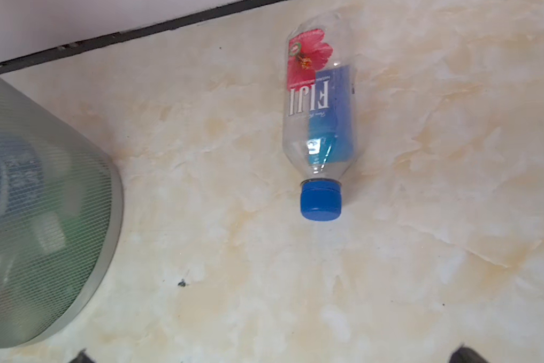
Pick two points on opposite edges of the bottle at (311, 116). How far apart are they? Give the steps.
Real size ≈ 5.3 cm
Edges: (284, 117), (352, 115)
Size in the image = √((352 − 284)² + (117 − 115)²) = 68 px
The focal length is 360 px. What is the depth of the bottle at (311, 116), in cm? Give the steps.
Depth = focal length × real size / size in the image = 360 × 5.3 / 68 = 28.1 cm
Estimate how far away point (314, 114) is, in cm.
27.3
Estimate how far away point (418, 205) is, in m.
0.27
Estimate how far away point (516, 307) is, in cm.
22.6
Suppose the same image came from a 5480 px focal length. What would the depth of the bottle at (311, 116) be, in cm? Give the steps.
Depth = focal length × real size / size in the image = 5480 × 5.3 / 68 = 427.1 cm
